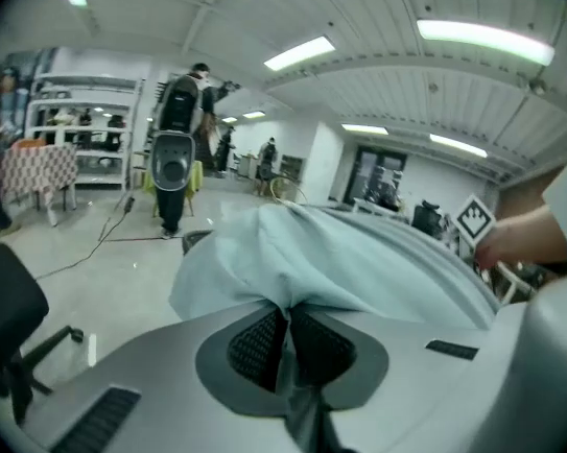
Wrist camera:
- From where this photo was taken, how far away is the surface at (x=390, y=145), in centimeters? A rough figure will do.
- 408 cm
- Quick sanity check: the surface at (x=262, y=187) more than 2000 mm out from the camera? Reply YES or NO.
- YES
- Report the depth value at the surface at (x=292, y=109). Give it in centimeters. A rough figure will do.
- 401 cm
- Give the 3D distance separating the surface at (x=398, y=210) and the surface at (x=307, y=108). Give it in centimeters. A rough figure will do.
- 364 cm
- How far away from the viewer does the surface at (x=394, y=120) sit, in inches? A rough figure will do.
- 113 in
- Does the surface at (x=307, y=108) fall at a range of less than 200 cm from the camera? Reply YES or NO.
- NO
